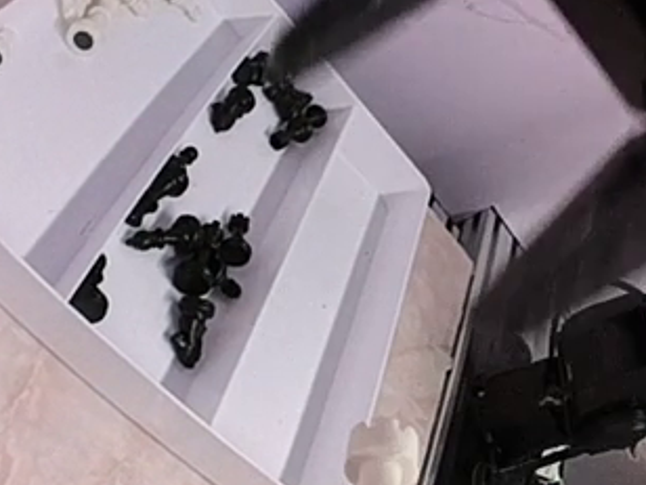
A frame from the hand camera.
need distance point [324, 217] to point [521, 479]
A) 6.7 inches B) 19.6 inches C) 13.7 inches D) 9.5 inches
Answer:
D) 9.5 inches
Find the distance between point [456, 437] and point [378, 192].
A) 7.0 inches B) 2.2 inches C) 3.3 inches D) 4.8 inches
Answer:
A) 7.0 inches
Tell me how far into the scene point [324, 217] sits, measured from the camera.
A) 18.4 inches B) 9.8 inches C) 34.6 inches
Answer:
A) 18.4 inches
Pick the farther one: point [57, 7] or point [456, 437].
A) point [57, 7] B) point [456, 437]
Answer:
B) point [456, 437]
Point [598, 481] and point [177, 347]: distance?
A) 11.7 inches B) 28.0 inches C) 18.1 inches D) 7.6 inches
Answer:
C) 18.1 inches
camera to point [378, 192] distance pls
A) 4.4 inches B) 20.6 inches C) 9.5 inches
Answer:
B) 20.6 inches
